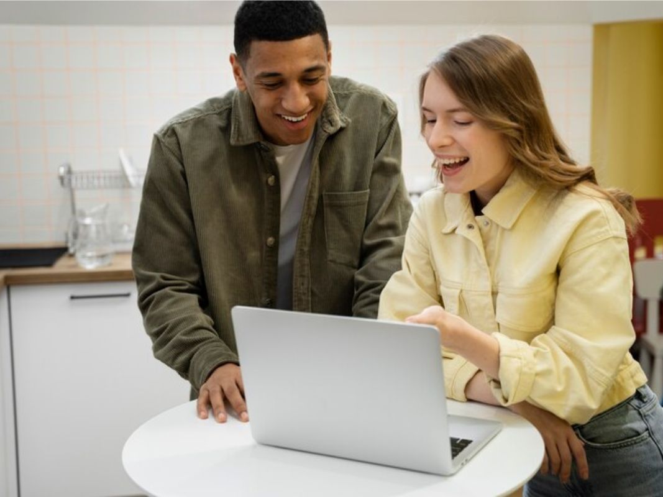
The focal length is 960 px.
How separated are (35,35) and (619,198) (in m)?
2.66

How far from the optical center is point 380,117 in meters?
1.96

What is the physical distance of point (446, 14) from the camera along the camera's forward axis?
12.3 ft

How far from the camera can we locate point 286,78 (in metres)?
1.70

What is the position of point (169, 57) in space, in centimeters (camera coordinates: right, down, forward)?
(-61, -72, 361)

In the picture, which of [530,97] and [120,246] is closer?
[530,97]

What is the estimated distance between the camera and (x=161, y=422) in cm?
148

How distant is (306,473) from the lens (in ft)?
4.17

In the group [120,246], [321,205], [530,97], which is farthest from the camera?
[120,246]

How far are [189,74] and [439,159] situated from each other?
7.64 ft

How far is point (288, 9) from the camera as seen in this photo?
170 cm

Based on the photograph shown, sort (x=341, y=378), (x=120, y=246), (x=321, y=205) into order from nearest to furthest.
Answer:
(x=341, y=378) → (x=321, y=205) → (x=120, y=246)

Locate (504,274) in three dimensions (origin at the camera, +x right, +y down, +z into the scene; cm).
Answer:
(26, 4, 144)

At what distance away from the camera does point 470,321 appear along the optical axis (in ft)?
4.89

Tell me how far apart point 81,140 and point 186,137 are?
6.14ft

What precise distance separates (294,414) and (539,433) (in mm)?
365

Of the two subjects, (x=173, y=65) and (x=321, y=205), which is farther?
(x=173, y=65)

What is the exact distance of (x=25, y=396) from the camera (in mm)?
3224

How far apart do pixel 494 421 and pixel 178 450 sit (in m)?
0.46

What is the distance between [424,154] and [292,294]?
193 centimetres

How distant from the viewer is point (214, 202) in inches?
73.8

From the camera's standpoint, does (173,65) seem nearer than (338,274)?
No

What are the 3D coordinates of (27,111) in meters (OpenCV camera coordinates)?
(-1.13, -0.51, 3.57)
